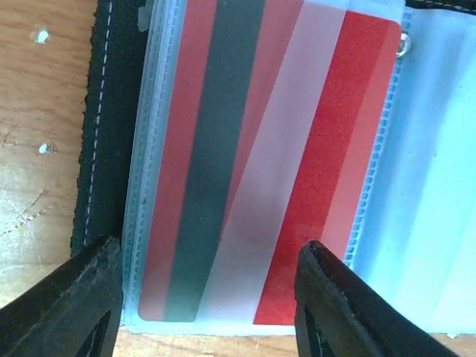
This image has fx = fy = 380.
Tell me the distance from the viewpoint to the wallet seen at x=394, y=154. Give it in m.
Relative to the camera, the wallet seen at x=394, y=154 sits at a depth of 0.106 meters.

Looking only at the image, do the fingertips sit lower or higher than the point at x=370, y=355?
In the image, the fingertips appear higher than the point at x=370, y=355.

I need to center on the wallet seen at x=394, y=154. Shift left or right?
The wallet seen at x=394, y=154 lies to the gripper's right.

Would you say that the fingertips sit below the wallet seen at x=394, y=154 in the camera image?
Yes.

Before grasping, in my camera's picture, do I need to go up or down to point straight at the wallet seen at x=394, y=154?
Seen from the hand camera, aiming at the wallet seen at x=394, y=154 calls for a shift up.

